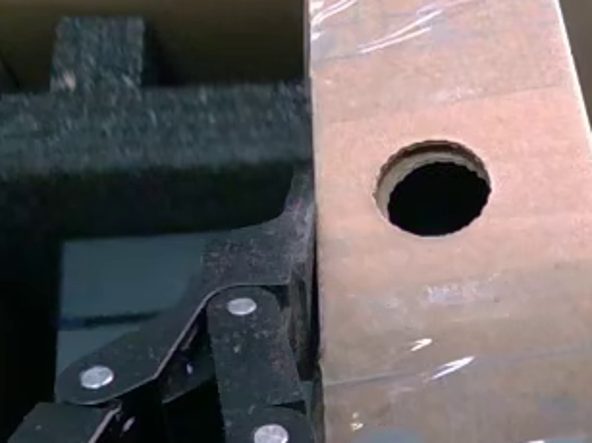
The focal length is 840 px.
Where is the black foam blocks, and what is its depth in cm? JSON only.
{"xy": [85, 151], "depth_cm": 36.7}
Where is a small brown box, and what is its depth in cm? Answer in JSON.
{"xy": [461, 295], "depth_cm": 13.6}
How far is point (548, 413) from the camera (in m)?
0.127
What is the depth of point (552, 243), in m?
0.138
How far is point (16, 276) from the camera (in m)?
0.451
